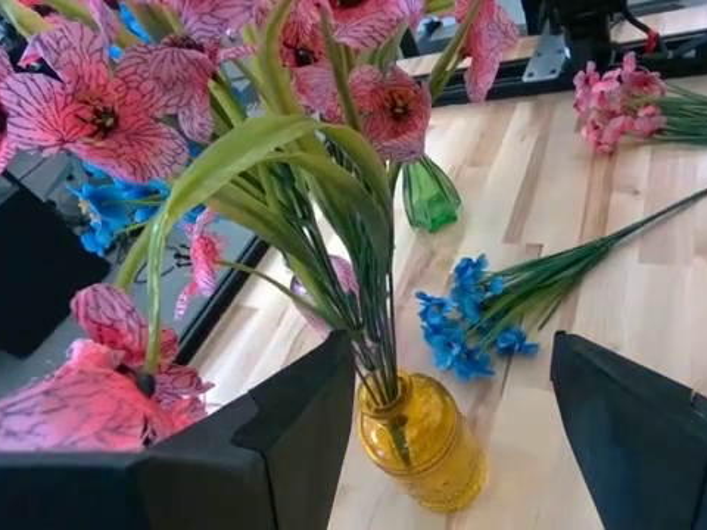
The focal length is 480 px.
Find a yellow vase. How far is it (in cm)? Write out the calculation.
Position in the image: (416, 435)
Opposite edges: (380, 466), (462, 418)
Span in the image = sqrt((462 - 380)^2 + (466 - 418)^2) = 95 px
Physical span: about 5.9 cm
Depth = focal length * physical span / span in the image = 480 * 5.9 / 95 = 29.8 cm
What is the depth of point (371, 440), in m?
0.290
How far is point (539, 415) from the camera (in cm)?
36.1
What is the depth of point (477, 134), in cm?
64.3
